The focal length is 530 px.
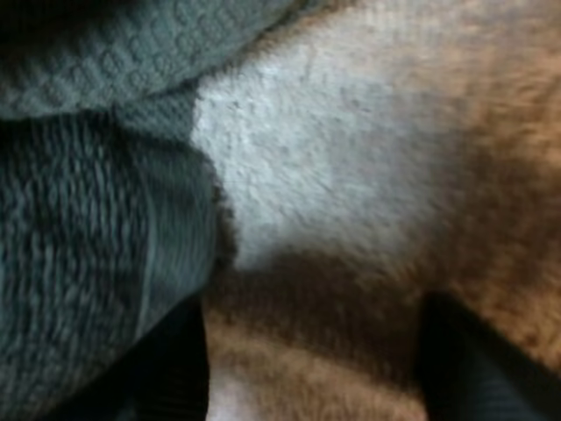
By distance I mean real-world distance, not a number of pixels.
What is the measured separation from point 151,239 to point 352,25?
0.079m

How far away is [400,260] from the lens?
0.122 m

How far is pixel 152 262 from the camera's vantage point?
15.0cm

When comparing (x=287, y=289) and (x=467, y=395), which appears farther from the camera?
(x=287, y=289)

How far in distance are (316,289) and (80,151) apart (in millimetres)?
76

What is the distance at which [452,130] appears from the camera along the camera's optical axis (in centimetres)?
11.5

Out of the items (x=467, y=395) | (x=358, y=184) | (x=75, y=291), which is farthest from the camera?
(x=75, y=291)

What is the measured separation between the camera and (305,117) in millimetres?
125

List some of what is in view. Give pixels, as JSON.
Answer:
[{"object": "crumpled towel", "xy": [88, 246]}]

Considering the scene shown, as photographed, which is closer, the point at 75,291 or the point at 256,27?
the point at 256,27

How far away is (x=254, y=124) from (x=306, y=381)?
0.065 metres

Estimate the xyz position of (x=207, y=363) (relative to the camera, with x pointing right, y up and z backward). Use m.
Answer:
(-0.022, -0.039, -0.145)

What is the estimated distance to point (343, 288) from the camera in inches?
5.01

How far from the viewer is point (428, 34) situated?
0.377 feet

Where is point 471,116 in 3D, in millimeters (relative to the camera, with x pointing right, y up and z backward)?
(39, 22, -114)

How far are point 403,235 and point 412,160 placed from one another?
17mm

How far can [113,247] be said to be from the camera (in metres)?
0.162

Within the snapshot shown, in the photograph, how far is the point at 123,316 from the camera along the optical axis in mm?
154
